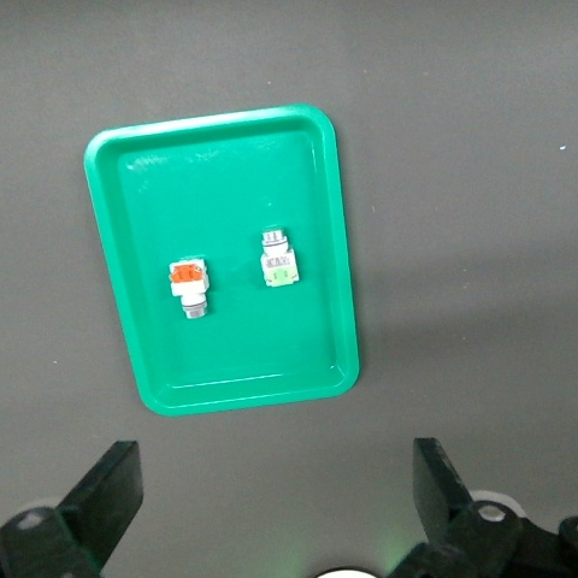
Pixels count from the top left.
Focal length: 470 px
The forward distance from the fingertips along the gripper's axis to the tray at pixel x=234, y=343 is 0.40 m.
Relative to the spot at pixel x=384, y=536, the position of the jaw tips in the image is higher.
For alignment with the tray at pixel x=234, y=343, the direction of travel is left.
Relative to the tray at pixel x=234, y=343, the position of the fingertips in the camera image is lower.
